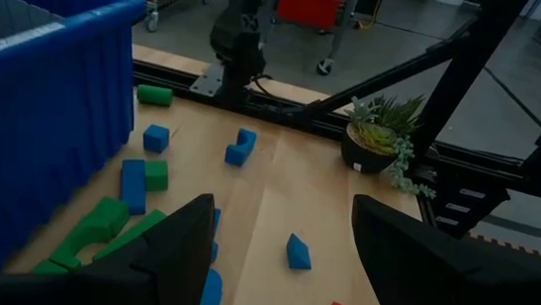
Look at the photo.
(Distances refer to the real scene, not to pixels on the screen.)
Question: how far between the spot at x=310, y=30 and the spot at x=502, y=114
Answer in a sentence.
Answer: The estimated distance from the spot at x=502, y=114 to the spot at x=310, y=30 is 2.04m.

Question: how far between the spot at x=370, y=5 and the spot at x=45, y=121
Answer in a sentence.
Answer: The estimated distance from the spot at x=45, y=121 to the spot at x=370, y=5 is 4.14m.

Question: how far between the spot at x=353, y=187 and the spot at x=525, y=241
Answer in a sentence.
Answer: The estimated distance from the spot at x=525, y=241 to the spot at x=353, y=187 is 1.67m.

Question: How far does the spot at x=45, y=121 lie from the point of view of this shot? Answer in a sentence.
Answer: In camera coordinates, the spot at x=45, y=121 has a depth of 0.28m.

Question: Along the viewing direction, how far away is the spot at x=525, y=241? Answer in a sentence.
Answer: In this image, the depth of the spot at x=525, y=241 is roughly 1.66m.

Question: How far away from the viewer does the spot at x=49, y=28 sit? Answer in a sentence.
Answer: The depth at the spot at x=49, y=28 is 0.25m.

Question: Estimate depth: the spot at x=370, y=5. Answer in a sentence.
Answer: Along the camera's viewing axis, the spot at x=370, y=5 is 3.80m out.

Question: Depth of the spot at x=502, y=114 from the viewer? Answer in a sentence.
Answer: The estimated depth of the spot at x=502, y=114 from the camera is 2.85m.

